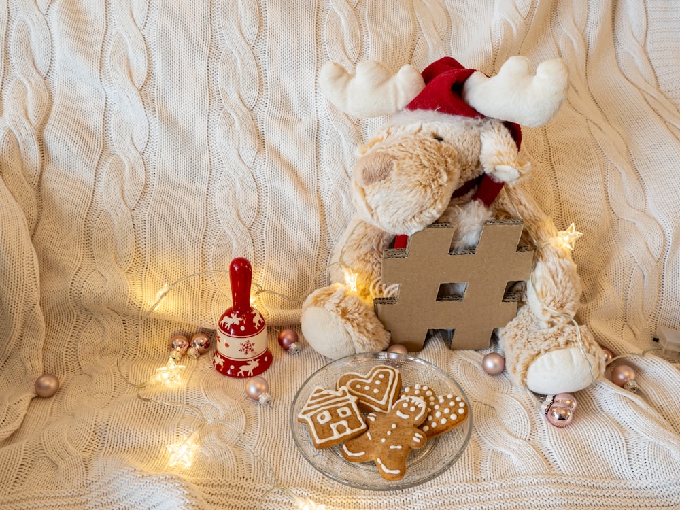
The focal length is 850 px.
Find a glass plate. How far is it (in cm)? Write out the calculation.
Position in the image: (417, 459)
Edges: (290, 421), (471, 428)
Apparent size = sqrt((471 - 290)^2 + (428 - 421)^2) = 181 px
True size: about 17.7 cm
Distance from the camera = focal length * true size / apparent size = 850 * 17.7 / 181 = 83.1 cm
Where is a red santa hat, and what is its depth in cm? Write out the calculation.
Position in the image: (454, 104)
Edges: (434, 62), (495, 198)
Apparent size = sqrt((495 - 434)^2 + (198 - 62)^2) = 149 px
True size: about 14.7 cm
Distance from the camera = focal length * true size / apparent size = 850 * 14.7 / 149 = 83.9 cm
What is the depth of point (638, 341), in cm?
98.1
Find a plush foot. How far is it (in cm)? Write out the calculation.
Position in the image: (549, 355)
Edges: (500, 338), (602, 372)
Apparent size = sqrt((602 - 500)^2 + (372 - 338)^2) = 108 px
True size: about 11.4 cm
Distance from the camera = focal length * true size / apparent size = 850 * 11.4 / 108 = 89.7 cm
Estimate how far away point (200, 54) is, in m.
0.99
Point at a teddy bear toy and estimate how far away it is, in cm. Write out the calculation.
Position in the image: (462, 192)
Edges: (404, 67), (521, 385)
Apparent size = sqrt((521 - 404)^2 + (385 - 67)^2) = 339 px
True size: about 34.3 cm
Distance from the camera = focal length * true size / apparent size = 850 * 34.3 / 339 = 86.0 cm
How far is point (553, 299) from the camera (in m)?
0.91
